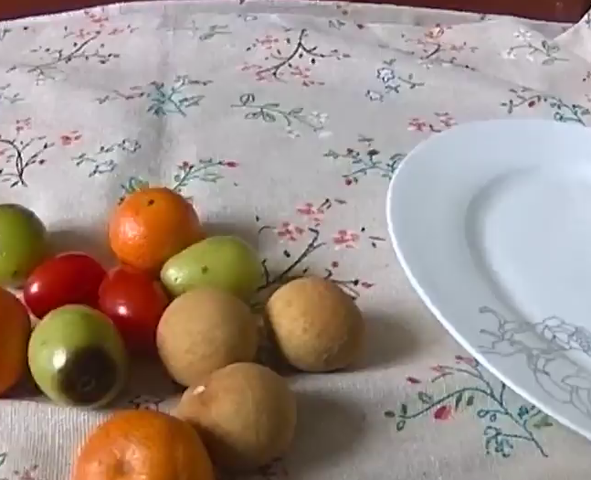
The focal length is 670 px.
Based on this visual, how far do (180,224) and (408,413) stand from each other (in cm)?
9.3

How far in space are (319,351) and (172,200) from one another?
2.88 inches

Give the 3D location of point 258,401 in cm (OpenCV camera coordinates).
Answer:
(-0.9, 3.8, 15.8)

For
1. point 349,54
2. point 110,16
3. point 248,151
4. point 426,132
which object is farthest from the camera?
point 110,16

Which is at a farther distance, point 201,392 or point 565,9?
point 565,9

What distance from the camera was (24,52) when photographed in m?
0.372

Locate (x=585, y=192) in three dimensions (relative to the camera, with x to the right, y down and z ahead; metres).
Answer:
(0.129, -0.026, 0.285)

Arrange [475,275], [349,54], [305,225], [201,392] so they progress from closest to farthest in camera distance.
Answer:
[201,392]
[475,275]
[305,225]
[349,54]

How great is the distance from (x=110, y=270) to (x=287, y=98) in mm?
148

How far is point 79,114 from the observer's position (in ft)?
1.013

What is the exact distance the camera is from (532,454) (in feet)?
0.582

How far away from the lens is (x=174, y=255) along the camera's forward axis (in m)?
0.215

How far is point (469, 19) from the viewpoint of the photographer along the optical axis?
16.69 inches

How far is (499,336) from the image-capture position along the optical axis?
0.638 ft

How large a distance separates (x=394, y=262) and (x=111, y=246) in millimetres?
98

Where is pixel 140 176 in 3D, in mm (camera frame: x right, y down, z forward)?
(-62, -27, 271)

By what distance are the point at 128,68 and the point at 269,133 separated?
0.102 meters

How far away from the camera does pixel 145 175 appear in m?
0.272

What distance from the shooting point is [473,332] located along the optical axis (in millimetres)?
194

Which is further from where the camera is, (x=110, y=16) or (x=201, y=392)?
(x=110, y=16)

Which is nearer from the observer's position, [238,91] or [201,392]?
[201,392]

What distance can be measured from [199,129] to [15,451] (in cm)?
18.0

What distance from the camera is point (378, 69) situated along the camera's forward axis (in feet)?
1.171
